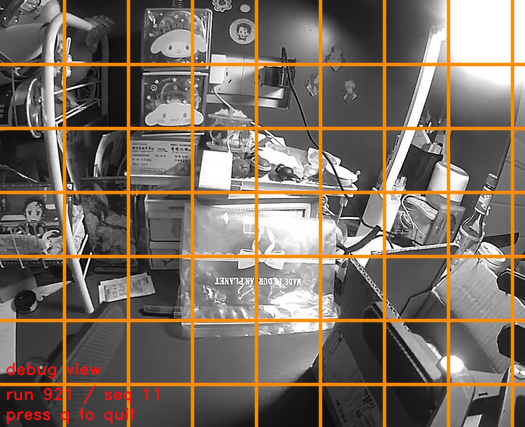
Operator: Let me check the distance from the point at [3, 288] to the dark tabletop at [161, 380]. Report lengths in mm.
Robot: 274
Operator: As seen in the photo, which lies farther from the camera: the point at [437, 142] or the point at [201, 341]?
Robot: point at [437, 142]
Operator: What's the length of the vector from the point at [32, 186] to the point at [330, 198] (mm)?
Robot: 453
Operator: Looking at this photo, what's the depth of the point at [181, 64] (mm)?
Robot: 321
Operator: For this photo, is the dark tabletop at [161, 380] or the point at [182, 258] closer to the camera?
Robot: dark tabletop at [161, 380]
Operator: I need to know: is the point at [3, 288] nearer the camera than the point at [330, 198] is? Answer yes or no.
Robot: Yes.
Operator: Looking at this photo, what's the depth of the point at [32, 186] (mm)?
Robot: 286
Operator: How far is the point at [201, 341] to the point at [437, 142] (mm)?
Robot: 653
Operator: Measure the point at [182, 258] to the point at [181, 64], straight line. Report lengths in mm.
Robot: 254
